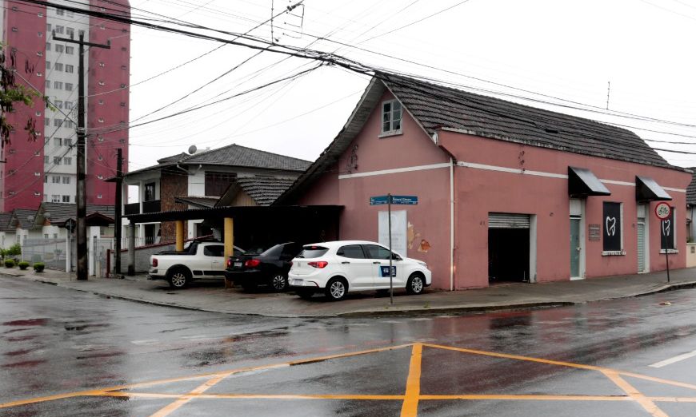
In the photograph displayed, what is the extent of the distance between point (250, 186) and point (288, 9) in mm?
11609

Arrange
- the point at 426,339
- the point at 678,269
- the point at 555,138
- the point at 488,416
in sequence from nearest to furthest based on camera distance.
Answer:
1. the point at 488,416
2. the point at 426,339
3. the point at 555,138
4. the point at 678,269

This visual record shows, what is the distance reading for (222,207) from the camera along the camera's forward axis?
2582 cm

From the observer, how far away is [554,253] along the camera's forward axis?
74.3 feet

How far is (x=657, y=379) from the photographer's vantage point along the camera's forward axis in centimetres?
714

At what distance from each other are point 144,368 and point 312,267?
893 centimetres

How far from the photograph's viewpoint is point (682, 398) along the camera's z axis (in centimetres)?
626

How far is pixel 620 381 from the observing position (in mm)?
7077

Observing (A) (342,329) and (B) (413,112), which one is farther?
(B) (413,112)

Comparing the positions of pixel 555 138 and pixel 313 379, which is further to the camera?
pixel 555 138

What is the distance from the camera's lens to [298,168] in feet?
137

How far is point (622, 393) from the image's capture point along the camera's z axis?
21.3ft

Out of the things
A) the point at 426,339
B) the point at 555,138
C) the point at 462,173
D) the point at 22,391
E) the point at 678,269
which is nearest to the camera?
the point at 22,391

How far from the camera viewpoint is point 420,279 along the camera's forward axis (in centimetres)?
1883

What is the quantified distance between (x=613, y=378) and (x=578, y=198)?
1776 centimetres

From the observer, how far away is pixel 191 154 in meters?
43.6

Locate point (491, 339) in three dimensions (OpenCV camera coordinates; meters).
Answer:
(2.45, 2.23, 10.54)

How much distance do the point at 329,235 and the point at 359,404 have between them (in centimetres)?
1768

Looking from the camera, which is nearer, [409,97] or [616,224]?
[409,97]

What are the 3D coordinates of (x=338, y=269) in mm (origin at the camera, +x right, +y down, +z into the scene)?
(-218, 1697, 17483)

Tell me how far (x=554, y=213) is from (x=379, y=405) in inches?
712

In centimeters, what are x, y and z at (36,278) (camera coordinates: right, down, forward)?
(-1570, 359, 3302)

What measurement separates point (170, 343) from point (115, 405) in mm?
4457
